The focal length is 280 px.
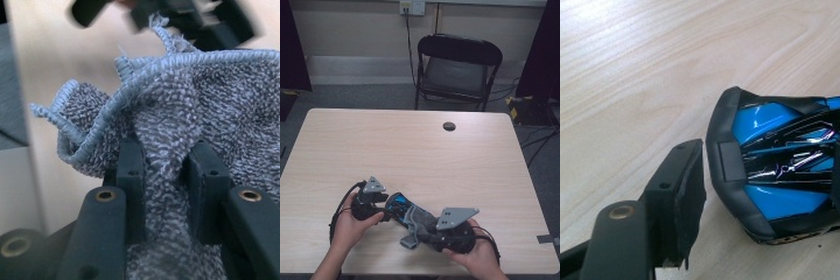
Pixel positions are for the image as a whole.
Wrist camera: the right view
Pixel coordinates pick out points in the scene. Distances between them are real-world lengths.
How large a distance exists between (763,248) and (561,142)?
0.116 meters

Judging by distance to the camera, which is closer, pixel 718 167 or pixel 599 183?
pixel 718 167

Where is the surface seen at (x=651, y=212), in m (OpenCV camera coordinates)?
(-0.012, 0.018, 0.073)

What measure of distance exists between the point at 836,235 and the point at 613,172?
0.116 meters

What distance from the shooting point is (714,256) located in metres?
0.127

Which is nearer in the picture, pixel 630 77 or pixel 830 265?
pixel 830 265

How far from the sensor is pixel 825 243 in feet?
0.416

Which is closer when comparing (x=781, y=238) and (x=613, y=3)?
(x=781, y=238)

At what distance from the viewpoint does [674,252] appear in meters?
0.073

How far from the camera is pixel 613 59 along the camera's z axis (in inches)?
7.22

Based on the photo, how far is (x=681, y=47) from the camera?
18.9cm

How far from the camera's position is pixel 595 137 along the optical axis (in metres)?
0.157

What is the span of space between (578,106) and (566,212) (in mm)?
60

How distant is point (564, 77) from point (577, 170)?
62 mm

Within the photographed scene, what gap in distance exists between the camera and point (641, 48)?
188 millimetres

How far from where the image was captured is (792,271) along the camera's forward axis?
0.122 metres

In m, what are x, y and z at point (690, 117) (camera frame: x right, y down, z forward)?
(-0.005, -0.013, 0.162)
